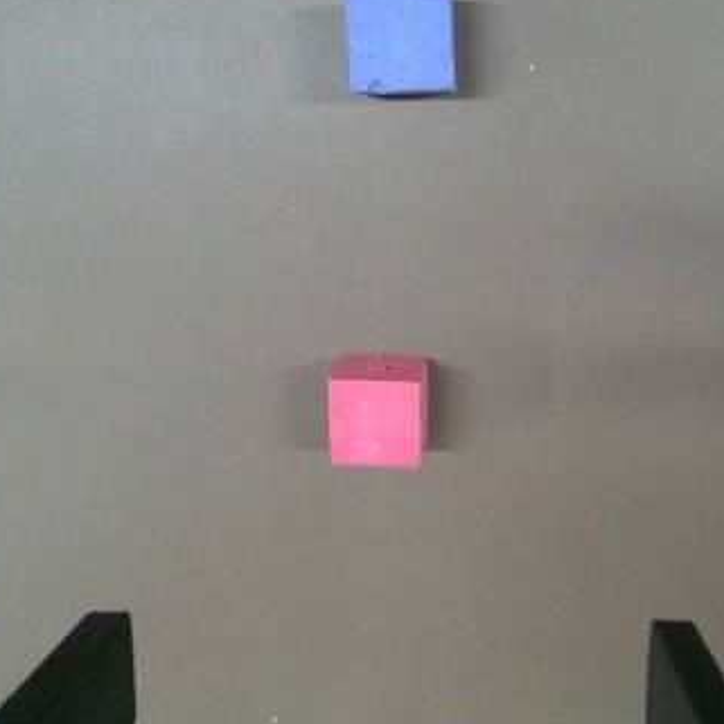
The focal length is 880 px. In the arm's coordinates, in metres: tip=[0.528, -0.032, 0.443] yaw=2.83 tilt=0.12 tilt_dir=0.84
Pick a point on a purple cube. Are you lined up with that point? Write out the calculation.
Purple cube: at (400, 37)
Spot straight below the gripper: (464, 297)
Offset right in the picture ≈ -0.034 m
Offset up in the picture ≈ 0.164 m
Picture right, in the arm's axes = (cos(yaw), sin(yaw)) = (cos(2.83), sin(2.83)) = (-0.952, 0.307)
Picture up, in the arm's axes = (-sin(yaw), cos(yaw)) = (-0.307, -0.952)
Move = offset right × picture right + offset up × picture up = -0.034 × (-0.952, 0.307) + 0.164 × (-0.307, -0.952) = (-0.018, -0.167) m
Goal = tip + move = (0.528, -0.032) + (-0.018, -0.167) = (0.510, -0.199) m
Distance to move = √((-0.018)² + (-0.167)²) = 0.168 m
Lined up (within 0.02 m)? 0.168 ≥ 0.02, so no
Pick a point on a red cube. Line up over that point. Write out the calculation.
Red cube: at (380, 411)
Spot straight below the gripper: (464, 297)
Offset right in the picture ≈ -0.054 m
Offset up in the picture ≈ -0.066 m
Picture right, in the arm's axes = (cos(yaw), sin(yaw)) = (cos(2.83), sin(2.83)) = (-0.952, 0.307)
Picture up, in the arm's axes = (-sin(yaw), cos(yaw)) = (-0.307, -0.952)
Move = offset right × picture right + offset up × picture up = -0.054 × (-0.952, 0.307) + (-0.066) × (-0.307, -0.952) = (0.072, 0.046) m
Goal = tip + move = (0.528, -0.032) + (0.072, 0.046) = (0.600, 0.014) m
Distance to move = √(0.072² + 0.046²) = 0.085 m
Lined up before the move (within 0.02 m)? 0.085 ≥ 0.02, so no
